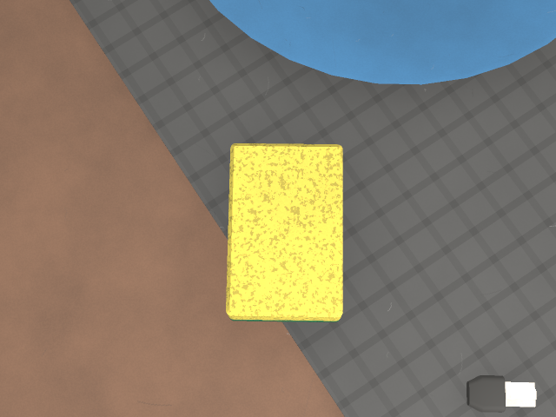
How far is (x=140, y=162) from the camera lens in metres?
0.496

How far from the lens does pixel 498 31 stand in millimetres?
492

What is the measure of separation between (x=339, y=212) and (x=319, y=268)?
0.097ft

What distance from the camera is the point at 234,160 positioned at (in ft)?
1.531

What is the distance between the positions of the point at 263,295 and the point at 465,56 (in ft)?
0.540

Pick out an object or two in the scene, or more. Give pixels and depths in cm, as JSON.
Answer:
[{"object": "plug", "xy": [499, 393], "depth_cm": 45.3}]

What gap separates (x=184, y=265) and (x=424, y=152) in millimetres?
139

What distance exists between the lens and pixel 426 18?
0.501 m

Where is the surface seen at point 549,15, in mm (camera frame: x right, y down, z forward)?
(143, -102, 491)

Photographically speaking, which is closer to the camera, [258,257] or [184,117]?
[258,257]

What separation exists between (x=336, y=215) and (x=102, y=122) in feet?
0.456

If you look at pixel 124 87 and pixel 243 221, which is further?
pixel 124 87

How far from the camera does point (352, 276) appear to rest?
47.9 centimetres

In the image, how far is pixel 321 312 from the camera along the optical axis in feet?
1.473

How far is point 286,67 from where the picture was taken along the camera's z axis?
0.505 meters

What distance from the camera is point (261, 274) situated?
0.453 metres

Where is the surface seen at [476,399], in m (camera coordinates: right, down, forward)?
(0.097, 0.093, 0.454)
